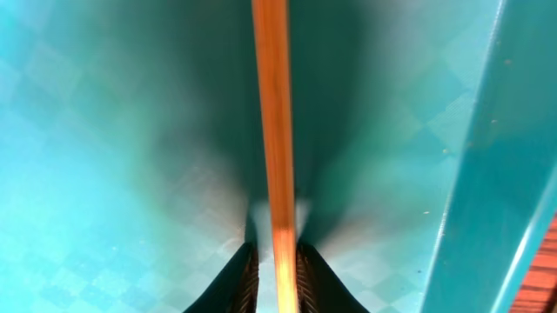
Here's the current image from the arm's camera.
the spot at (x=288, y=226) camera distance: 8.7 cm.
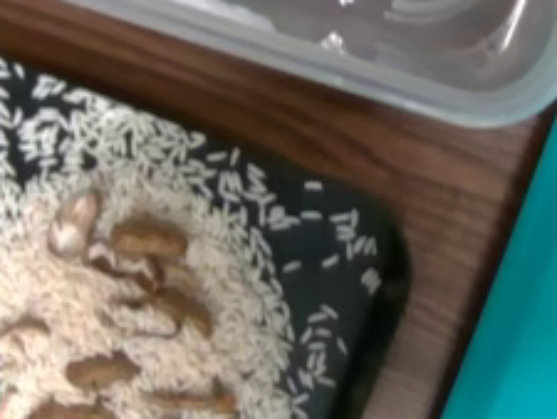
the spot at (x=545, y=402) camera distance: 26.3 cm.
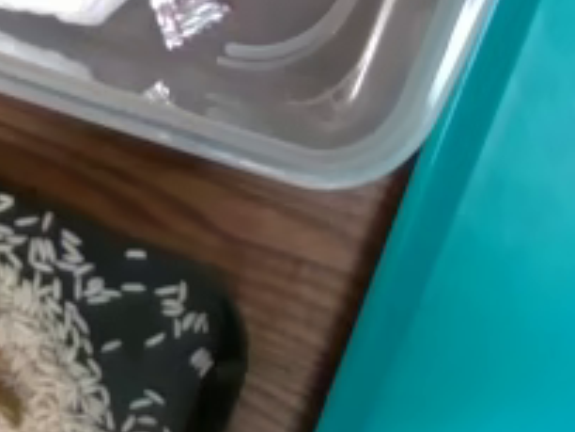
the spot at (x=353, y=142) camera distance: 25.0 cm.
